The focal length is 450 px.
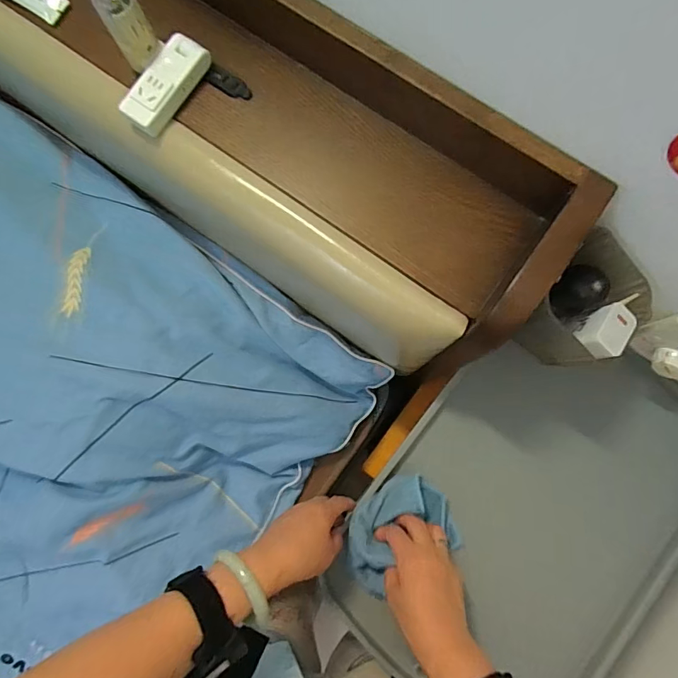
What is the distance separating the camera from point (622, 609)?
494 millimetres

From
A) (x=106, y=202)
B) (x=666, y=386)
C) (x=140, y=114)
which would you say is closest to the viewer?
(x=140, y=114)

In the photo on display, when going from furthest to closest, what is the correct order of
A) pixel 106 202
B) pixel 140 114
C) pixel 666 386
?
pixel 106 202
pixel 666 386
pixel 140 114

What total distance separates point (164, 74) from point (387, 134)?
0.210 m

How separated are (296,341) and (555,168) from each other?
36.7 cm

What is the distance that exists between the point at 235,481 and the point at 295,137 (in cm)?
45.6

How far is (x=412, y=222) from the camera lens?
1.334ft

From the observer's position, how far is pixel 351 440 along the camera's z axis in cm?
66.1

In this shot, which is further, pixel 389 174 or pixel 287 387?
pixel 287 387

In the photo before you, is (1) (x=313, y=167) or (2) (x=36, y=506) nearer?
(1) (x=313, y=167)

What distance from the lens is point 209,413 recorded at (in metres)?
0.574

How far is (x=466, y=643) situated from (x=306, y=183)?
1.427ft

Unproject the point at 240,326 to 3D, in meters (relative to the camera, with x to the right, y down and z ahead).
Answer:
(-0.128, -0.016, 0.590)

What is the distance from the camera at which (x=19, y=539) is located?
595 mm

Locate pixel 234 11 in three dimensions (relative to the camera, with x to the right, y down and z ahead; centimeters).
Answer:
(-10.3, -32.1, 44.6)

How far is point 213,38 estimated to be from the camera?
434 millimetres

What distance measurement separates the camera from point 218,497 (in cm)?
63.6

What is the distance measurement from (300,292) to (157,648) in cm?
40.9

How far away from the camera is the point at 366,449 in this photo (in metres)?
0.752

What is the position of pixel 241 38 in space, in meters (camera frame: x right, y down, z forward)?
(-0.094, -0.289, 0.438)

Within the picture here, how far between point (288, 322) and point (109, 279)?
0.230 metres

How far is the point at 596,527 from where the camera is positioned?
1.756 feet

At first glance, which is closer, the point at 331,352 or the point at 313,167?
the point at 313,167
